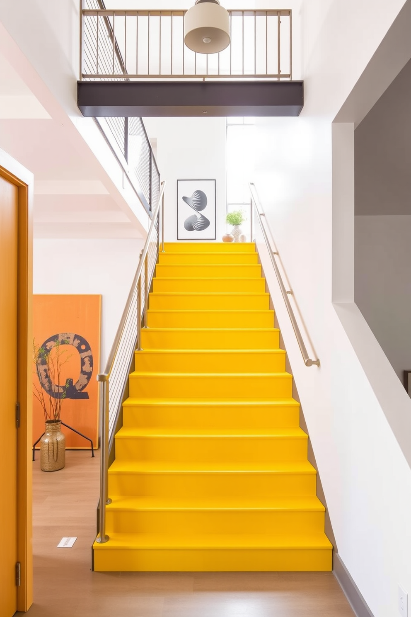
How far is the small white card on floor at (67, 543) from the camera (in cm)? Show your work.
Opposite edges: (57, 547), (76, 538)
Physical size ≈ 14.8 cm
Size in the image = √((76 - 57)² + (547 - 538)²) = 21 px
Focal length ≈ 420 px
Distance = focal length × physical size / size in the image = 420 × 14.8 / 21 = 296.0 cm
